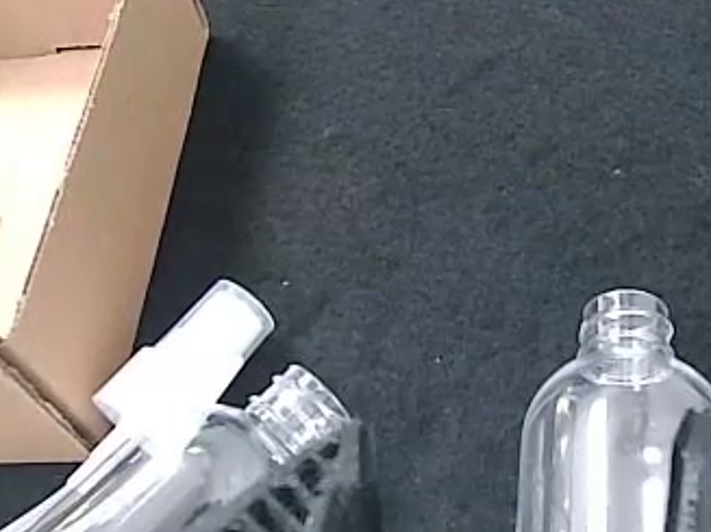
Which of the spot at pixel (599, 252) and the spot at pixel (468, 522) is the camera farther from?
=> spot at pixel (599, 252)
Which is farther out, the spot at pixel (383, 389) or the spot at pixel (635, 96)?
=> spot at pixel (635, 96)
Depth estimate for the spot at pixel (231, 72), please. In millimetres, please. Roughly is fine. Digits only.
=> 314
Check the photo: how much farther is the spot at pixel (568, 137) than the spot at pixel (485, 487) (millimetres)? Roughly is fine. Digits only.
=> 56
